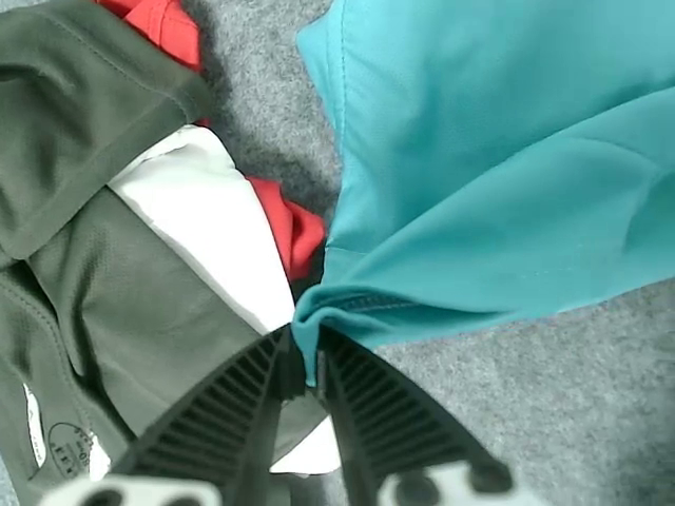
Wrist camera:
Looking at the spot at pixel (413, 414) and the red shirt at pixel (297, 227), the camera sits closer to the spot at pixel (413, 414).
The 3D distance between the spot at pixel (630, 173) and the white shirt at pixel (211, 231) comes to 5.1 inches.
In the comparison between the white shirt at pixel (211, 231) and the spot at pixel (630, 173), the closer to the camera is the spot at pixel (630, 173).
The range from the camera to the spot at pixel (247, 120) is 7.3 inches.
